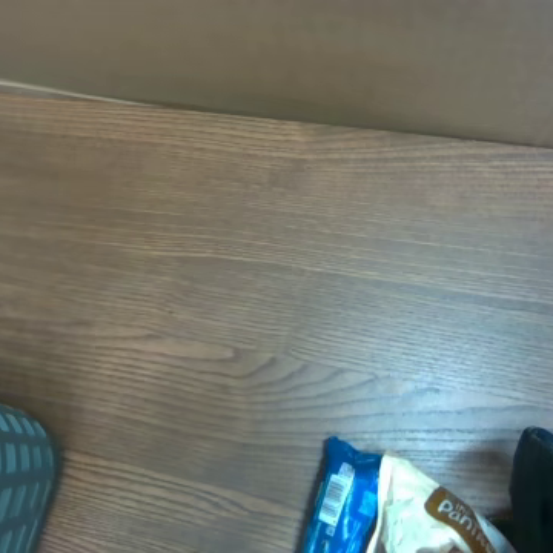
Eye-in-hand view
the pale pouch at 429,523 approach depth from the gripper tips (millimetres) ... 193
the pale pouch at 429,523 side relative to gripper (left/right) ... right
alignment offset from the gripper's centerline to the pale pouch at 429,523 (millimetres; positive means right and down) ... 144, 269
